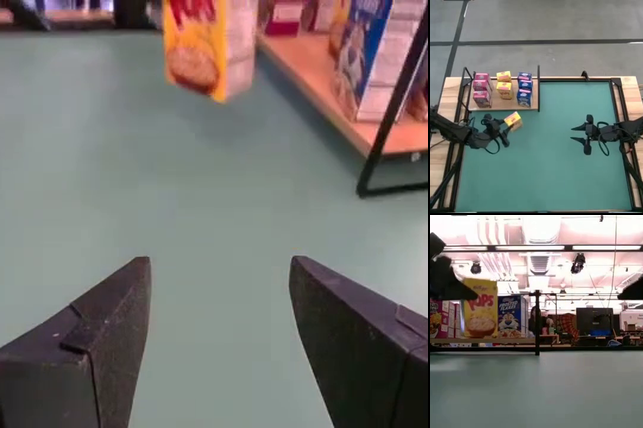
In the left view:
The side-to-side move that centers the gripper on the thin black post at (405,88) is one hundred thirty-three millimetres to the right.
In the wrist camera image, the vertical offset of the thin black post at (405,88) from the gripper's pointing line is forty-three millimetres up.
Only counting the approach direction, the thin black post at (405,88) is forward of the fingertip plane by one hundred eighty-one millimetres.
